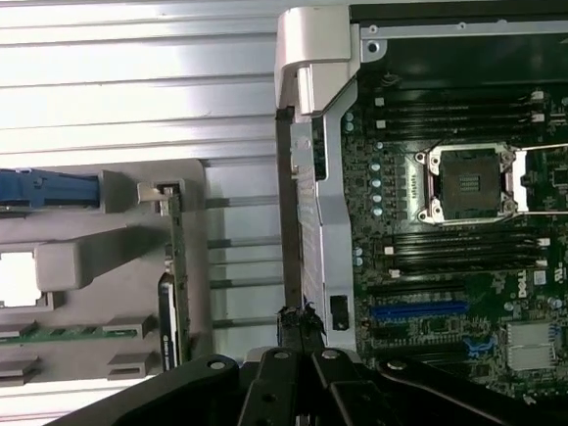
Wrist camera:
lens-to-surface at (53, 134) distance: 368mm.
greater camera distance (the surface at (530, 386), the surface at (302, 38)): The surface at (530, 386).
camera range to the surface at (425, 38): 214mm.
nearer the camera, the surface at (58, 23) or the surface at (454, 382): The surface at (454, 382).
